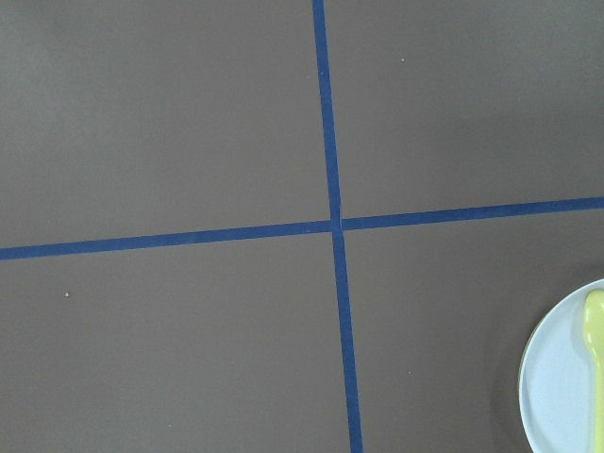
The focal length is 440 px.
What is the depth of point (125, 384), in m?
0.368
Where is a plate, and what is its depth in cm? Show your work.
Position in the image: (557, 381)
Endpoints: (522, 362), (592, 367)
Apparent size = √((592 − 522)² + (367 − 362)²) = 70 px
Real size ≈ 5.9 cm
Depth = focal length × real size / apparent size = 440 × 5.9 / 70 = 37.1 cm
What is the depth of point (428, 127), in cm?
37.6
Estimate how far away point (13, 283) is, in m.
0.376
